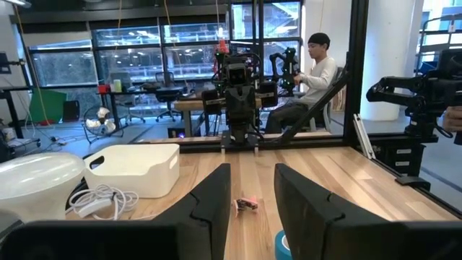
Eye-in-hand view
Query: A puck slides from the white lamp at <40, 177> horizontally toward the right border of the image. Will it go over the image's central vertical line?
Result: Yes.
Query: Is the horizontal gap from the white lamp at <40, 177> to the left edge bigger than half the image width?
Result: No.
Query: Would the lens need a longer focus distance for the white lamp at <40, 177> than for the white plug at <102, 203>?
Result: No.
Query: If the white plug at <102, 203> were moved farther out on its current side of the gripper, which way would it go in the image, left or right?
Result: Left.
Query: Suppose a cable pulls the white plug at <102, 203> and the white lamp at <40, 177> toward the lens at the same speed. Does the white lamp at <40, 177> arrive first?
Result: Yes.
